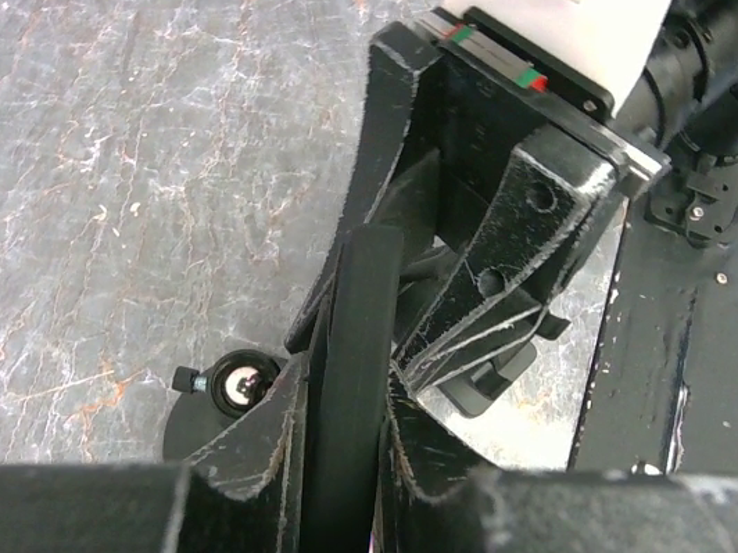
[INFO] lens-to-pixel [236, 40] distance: 46.2 centimetres.
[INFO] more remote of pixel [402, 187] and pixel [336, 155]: Pixel [336, 155].
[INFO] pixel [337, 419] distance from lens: 9.6 centimetres.
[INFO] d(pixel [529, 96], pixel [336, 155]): 30.3 centimetres.
